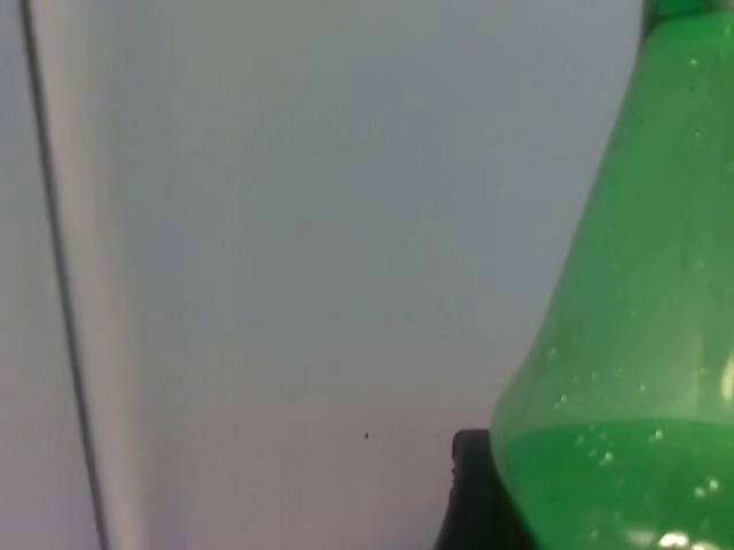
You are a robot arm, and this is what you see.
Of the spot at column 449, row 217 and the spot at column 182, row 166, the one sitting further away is the spot at column 449, row 217.
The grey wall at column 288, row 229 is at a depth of 9 inches.
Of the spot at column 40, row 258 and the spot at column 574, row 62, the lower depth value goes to the spot at column 40, row 258.
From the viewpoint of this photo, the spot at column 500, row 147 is 12 inches away.
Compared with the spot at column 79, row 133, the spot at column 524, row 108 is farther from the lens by 5 inches.
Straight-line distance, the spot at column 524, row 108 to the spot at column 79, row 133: 8 inches.
